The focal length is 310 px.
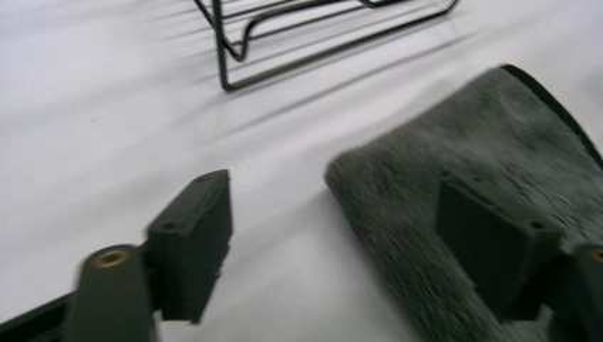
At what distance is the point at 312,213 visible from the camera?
0.150m

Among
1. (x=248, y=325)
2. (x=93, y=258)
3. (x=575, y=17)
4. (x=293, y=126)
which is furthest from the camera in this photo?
(x=575, y=17)

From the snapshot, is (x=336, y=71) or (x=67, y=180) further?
(x=336, y=71)

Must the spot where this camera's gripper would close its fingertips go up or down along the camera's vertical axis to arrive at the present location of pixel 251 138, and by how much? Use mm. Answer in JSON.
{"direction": "up", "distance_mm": 23}

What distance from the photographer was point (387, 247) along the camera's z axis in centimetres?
13.3

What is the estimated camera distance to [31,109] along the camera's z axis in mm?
147

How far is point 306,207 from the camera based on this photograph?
0.494 ft

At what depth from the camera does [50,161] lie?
0.138 meters

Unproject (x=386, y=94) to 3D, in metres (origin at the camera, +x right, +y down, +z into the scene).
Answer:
(0.054, -0.047, 0.193)

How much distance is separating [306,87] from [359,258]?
0.102 m

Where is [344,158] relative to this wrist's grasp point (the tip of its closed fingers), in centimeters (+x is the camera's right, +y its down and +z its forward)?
(1.0, -1.2, 3.2)

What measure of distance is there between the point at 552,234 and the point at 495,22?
0.839 ft

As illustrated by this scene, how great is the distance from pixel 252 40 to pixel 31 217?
5.69 inches

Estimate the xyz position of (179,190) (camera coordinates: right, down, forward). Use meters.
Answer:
(-0.056, 0.009, 0.143)

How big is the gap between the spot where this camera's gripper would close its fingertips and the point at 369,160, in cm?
4.0

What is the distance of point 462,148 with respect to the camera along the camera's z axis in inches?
6.11

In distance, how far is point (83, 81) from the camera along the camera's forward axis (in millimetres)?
158

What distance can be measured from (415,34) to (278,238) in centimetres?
18.3

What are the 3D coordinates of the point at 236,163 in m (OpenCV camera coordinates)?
(-0.032, -0.004, 0.154)

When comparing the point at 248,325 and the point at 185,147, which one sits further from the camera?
the point at 185,147

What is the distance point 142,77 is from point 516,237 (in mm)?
178

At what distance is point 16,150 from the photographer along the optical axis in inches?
5.39

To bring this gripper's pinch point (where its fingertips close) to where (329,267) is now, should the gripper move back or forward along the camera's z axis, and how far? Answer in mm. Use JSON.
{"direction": "forward", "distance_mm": 27}

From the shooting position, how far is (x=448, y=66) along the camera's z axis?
0.711 feet

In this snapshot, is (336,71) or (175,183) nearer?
(175,183)

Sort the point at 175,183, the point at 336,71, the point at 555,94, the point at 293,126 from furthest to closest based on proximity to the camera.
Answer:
the point at 555,94 > the point at 336,71 > the point at 293,126 > the point at 175,183

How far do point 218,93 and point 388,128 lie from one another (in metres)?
0.100
